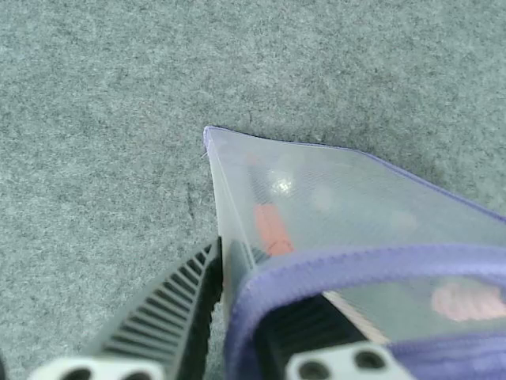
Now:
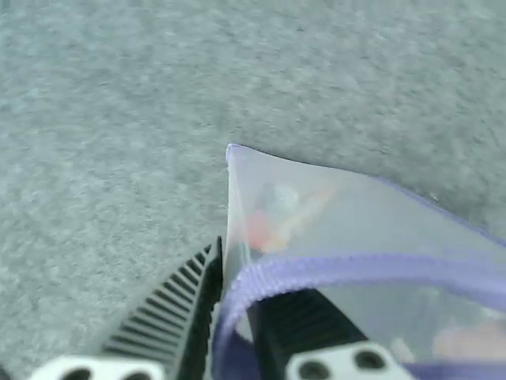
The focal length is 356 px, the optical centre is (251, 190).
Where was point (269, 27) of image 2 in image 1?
[106, 15]
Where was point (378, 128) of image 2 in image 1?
[247, 88]
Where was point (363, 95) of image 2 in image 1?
[223, 59]
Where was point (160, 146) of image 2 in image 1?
[27, 173]
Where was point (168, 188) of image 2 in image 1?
[49, 213]
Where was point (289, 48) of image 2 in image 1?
[135, 31]
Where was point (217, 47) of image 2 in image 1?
[57, 51]
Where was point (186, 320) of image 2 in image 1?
on the gripper
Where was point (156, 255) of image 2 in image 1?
[58, 284]
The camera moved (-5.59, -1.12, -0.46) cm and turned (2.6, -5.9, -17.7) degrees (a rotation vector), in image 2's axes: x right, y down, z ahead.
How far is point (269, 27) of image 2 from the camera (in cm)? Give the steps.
Match in image 1: (106, 15)
Lens distortion: small
Corrected for the turn = (106, 15) rotated by (-2.6, 5.9, 17.7) degrees = (203, 11)
Shift in x = 203 - 269 = -66 px
Pixels from centre = 203 - 251 = -48 px
Depth = (focal length · move right - pixels from centre · move ahead) / shift = (356 · (-5.59) - (-48) · (-0.46)) / (-66) = (-1990.04 - 22.08) / (-66) = -2012.12 / (-66) = 30.5 cm
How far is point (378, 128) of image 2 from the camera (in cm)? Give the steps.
Match in image 1: (247, 88)
Lens distortion: small
Corrected for the turn = (247, 88) rotated by (-2.6, 5.9, 17.7) degrees = (312, 113)
Shift in x = 312 - 378 = -66 px
Pixels from centre = 312 - 251 = 61 px
Depth = (focal length · move right - pixels from centre · move ahead) / shift = (356 · (-5.59) - 61 · (-0.46)) / (-66) = (-1990.04 - (-28.06)) / (-66) = -1961.98 / (-66) = 29.7 cm
